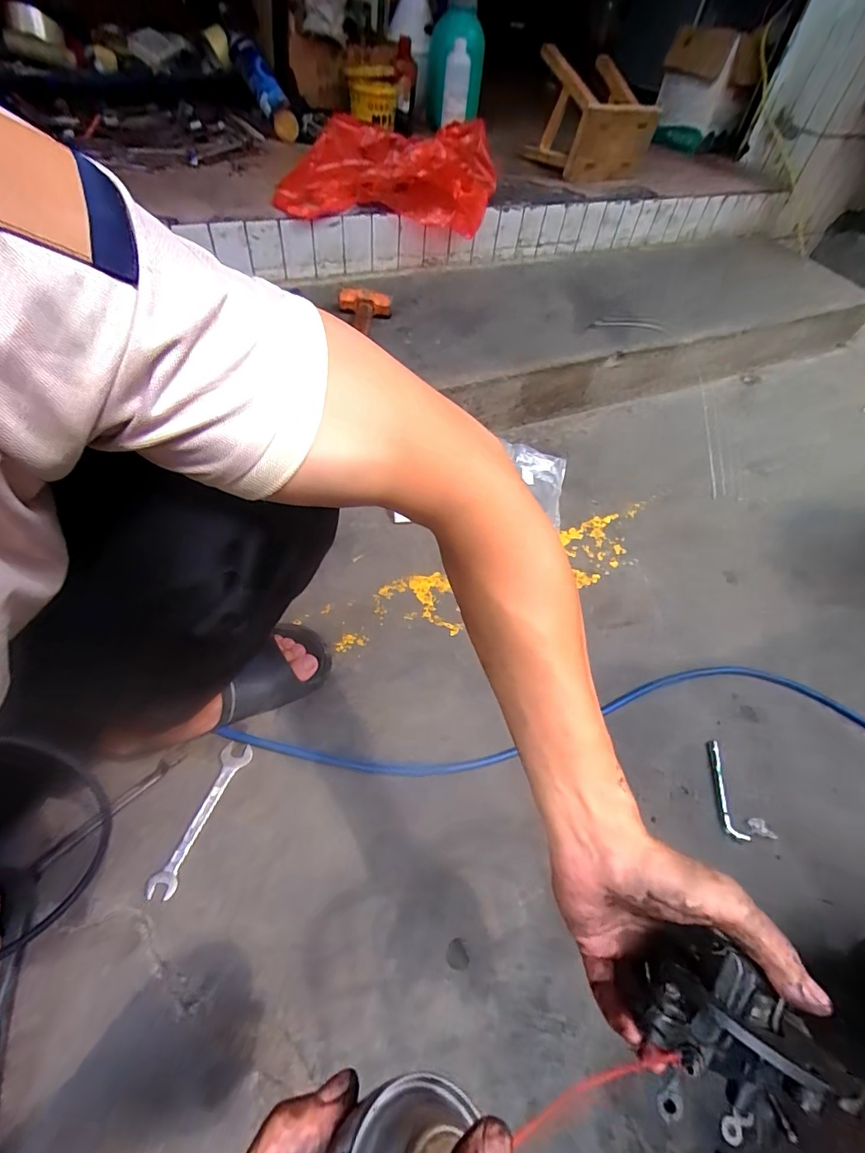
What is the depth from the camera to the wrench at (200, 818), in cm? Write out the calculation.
Edges: (241, 744), (151, 900)
Physical size parallel to the image plane: about 19.9 cm
Size in pixels = sqrt((241 - 151)^2 + (900 - 744)^2) = 180 px
Focal length: about 480 px
Distance from the camera = focal length * physical size / size in pixels = 480 * 19.9 / 180 = 53.1 cm
